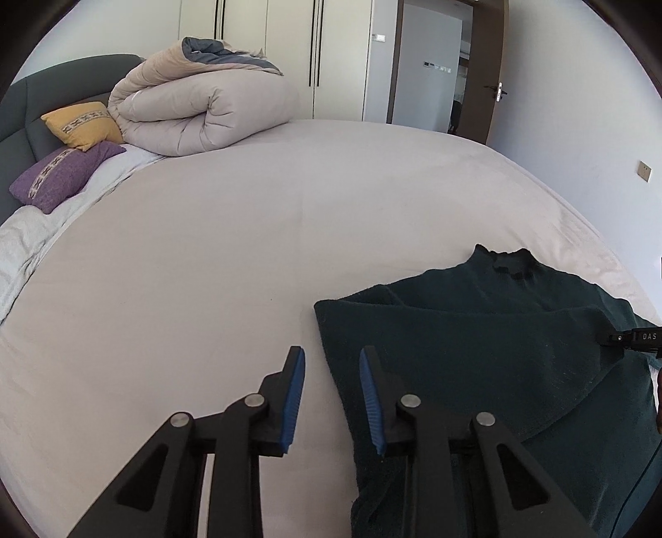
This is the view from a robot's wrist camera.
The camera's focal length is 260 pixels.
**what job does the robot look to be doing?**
It looks like a dark green garment is being folded.

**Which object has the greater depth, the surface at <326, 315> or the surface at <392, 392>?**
the surface at <326, 315>

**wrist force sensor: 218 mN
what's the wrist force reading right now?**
The wrist force sensor reads 218 mN.

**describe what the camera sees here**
A black gripper with blue pads is over a bed with a dark green garment on it, with two cushions, a bundled duvet, pale cupboards and an open door further back.

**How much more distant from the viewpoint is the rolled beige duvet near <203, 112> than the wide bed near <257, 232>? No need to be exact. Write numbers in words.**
thirty centimetres

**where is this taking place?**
A bedroom, on a bed

